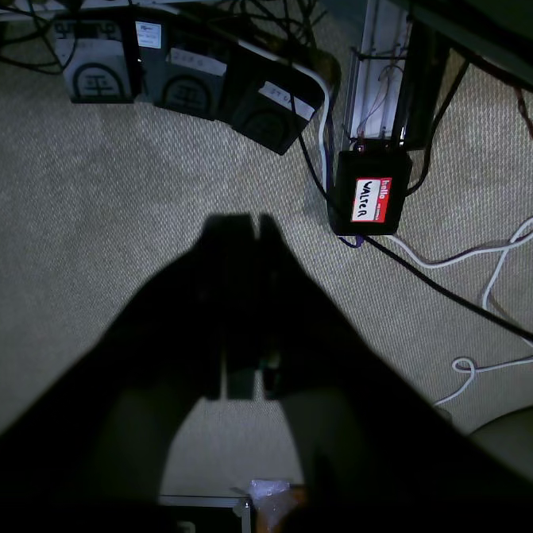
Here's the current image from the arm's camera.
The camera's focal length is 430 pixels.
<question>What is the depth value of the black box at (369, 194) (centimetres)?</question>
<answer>Approximately 57.0 centimetres</answer>
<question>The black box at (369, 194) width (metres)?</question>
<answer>Approximately 0.098 metres</answer>
